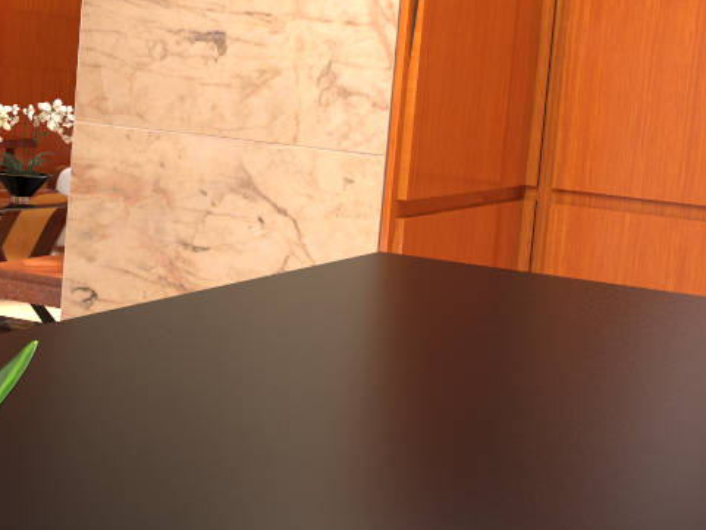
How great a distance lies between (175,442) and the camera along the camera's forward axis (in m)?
0.83

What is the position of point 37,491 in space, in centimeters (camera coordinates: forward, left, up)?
(72, 17, -12)

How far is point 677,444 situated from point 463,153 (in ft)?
9.22

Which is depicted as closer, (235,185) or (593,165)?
(235,185)

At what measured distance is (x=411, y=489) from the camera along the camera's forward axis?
0.77 m

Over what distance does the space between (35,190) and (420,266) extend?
659 cm

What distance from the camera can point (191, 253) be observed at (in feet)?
11.7

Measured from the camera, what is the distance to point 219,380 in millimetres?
997

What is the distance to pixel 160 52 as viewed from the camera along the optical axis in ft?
11.6

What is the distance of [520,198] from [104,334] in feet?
10.8

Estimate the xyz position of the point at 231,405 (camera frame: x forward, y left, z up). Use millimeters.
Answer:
(927, 84, -98)

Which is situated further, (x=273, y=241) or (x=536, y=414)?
(x=273, y=241)

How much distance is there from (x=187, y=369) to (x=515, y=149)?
10.6 feet

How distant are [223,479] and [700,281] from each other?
3.54m

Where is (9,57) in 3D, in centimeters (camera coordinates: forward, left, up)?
(1383, 357, 217)

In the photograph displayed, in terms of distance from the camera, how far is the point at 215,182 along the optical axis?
3503mm

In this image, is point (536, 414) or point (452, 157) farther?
point (452, 157)

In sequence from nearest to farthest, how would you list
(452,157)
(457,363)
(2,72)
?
(457,363)
(452,157)
(2,72)

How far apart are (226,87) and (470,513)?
2.83 meters

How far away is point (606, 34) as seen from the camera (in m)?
4.14

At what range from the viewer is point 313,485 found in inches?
30.0

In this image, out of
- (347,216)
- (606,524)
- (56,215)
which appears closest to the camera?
(606,524)

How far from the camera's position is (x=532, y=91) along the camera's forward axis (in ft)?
13.9
